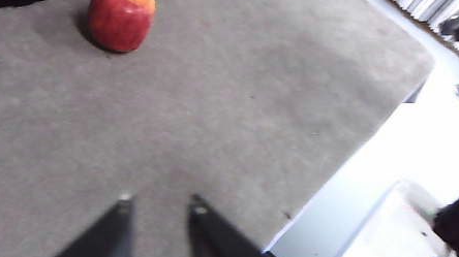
1. Using clock directions with 12 straight ahead, is the apple nearer 9 o'clock or 3 o'clock for someone behind the camera facing the same way?
1) 9 o'clock
2) 3 o'clock
1
2. Is the apple most distant from the left or right edge of the photo?
1) right
2) left
1
